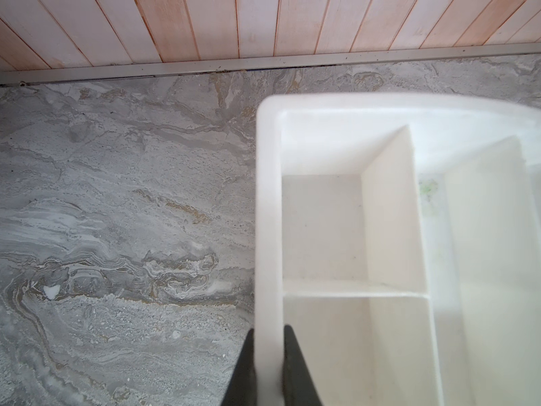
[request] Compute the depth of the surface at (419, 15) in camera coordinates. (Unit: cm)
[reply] 38
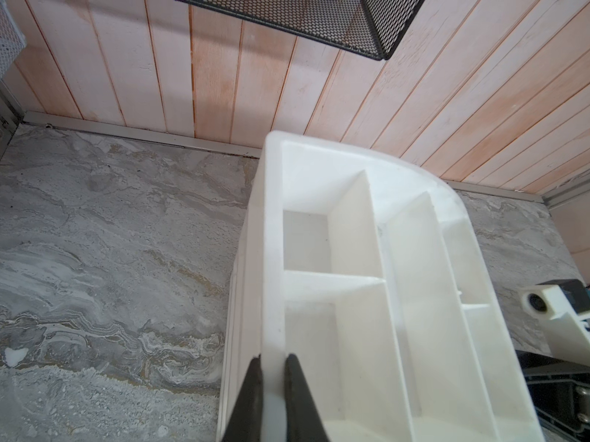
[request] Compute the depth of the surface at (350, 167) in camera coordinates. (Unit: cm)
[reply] 17
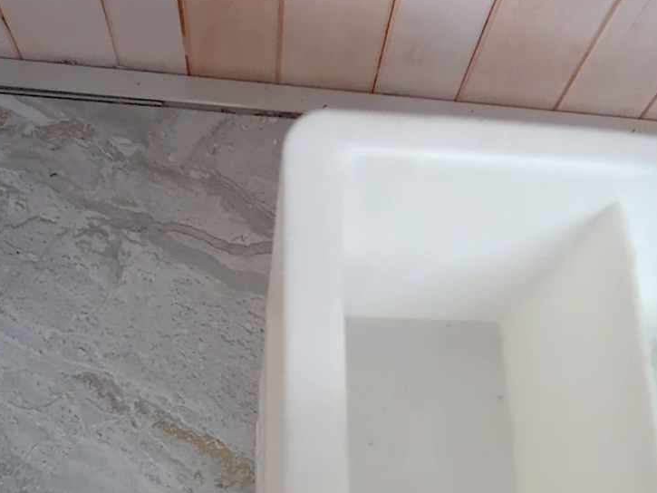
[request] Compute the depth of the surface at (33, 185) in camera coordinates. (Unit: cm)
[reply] 39
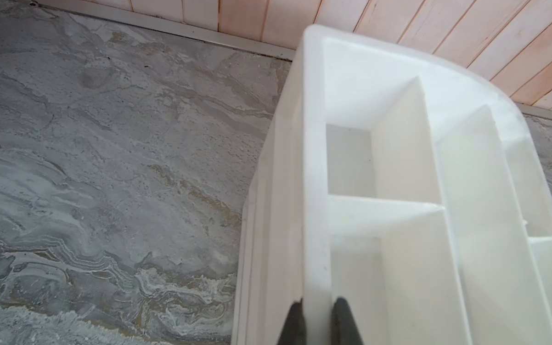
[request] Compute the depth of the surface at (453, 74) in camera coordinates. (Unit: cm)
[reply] 16
